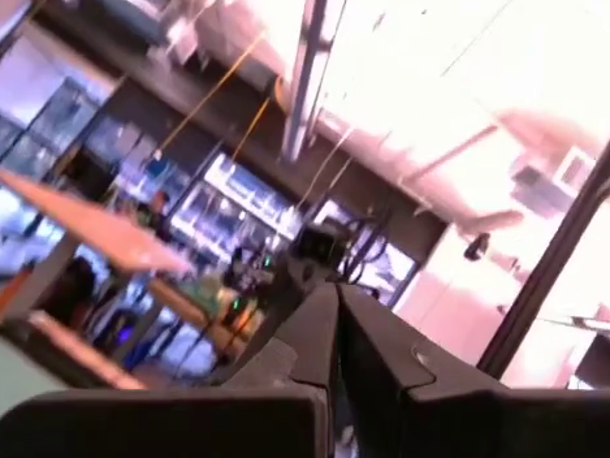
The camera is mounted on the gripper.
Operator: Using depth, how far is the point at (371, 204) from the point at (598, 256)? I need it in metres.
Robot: That's roughly 2.02 m.
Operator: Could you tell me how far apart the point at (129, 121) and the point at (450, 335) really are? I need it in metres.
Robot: It's about 3.71 m.
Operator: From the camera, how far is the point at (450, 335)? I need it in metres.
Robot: It's roughly 4.06 m from the lens.
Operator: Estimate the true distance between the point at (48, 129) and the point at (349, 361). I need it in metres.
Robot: Straight line: 4.48 m.
